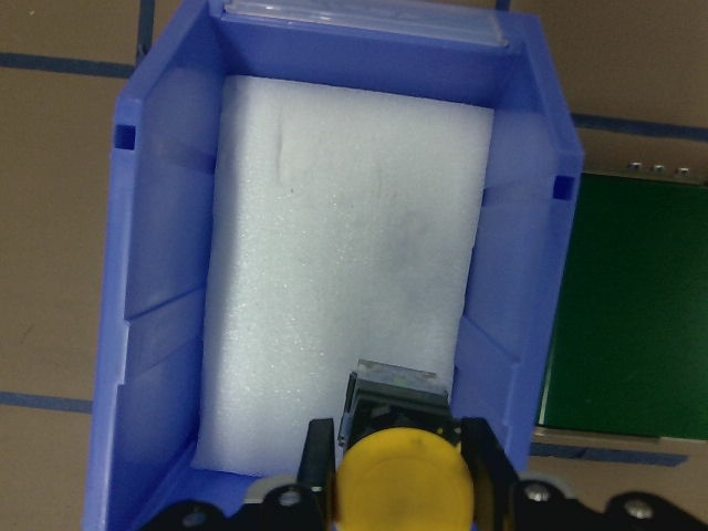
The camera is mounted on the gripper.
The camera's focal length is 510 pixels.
Report the depth value at the point at [670, 195]. -> 29.1 cm.
The point at [614, 259] — depth? -> 29.4 cm.
Estimate depth: the point at [521, 458]. -> 23.9 cm.
The point at [450, 320] and the point at [551, 278]: which is further from the camera? -> The point at [450, 320].
I want to know how far the point at [479, 163] is from the camera. -> 32.9 cm.
Tell me how far into the scene the point at [433, 282] sits, measured from the camera. -> 33.5 cm.
